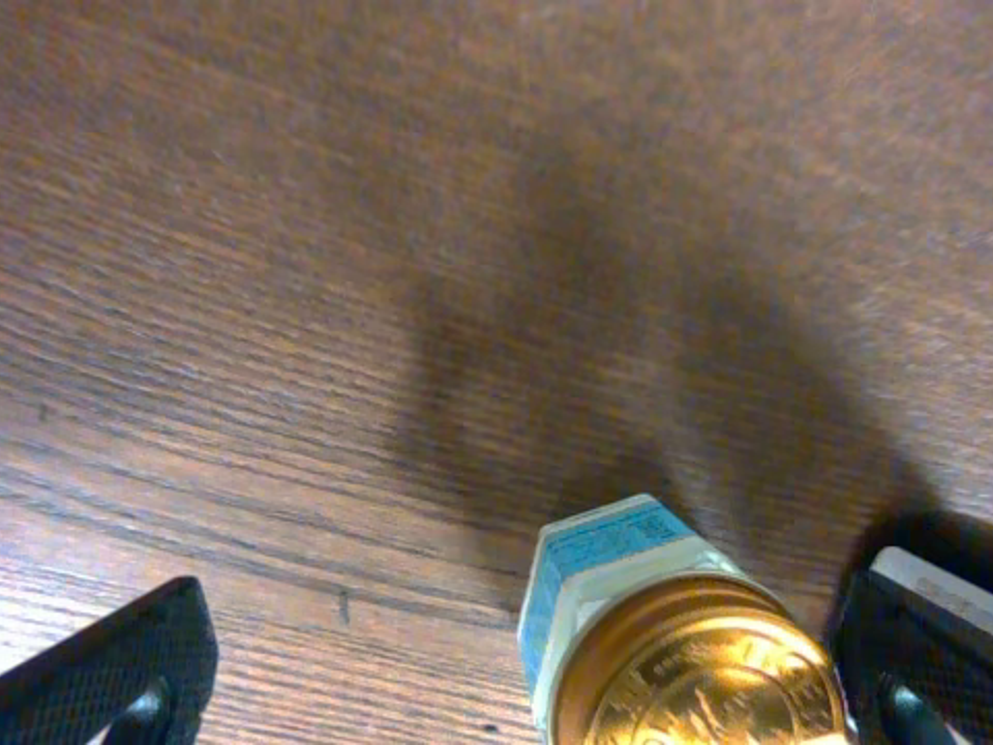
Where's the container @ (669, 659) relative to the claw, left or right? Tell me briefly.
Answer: To bring the tool in line with the container @ (669, 659), nudge it right.
